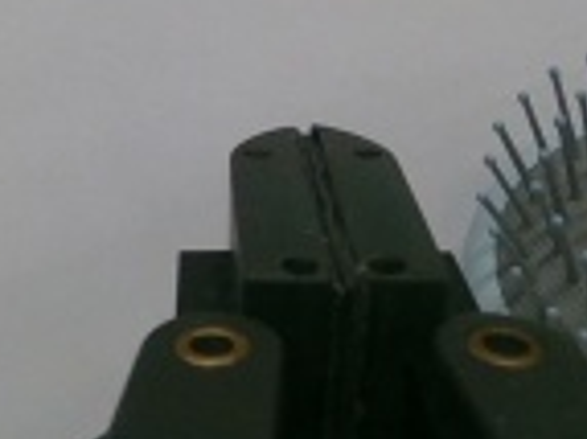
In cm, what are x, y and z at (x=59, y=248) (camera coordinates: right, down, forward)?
(-4.9, 0.6, 18.2)

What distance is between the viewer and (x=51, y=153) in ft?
0.649

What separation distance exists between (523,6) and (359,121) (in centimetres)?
5.4

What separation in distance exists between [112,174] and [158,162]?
10 mm

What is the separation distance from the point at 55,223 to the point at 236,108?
4.9 centimetres

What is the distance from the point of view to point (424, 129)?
19.4cm

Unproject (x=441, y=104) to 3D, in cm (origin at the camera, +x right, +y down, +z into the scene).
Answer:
(3.2, -2.6, 19.8)

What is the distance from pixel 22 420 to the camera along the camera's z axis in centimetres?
16.0

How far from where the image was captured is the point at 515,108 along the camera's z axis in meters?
0.196

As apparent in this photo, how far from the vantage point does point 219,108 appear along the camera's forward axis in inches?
7.99

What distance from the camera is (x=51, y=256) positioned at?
0.181 meters

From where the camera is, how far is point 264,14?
222 mm

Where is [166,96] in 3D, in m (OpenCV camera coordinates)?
(-0.030, -0.029, 0.207)

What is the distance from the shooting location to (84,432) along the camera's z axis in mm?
157

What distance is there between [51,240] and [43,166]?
21mm

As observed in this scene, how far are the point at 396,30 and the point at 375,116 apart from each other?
0.095 ft

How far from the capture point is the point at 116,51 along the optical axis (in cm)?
21.7
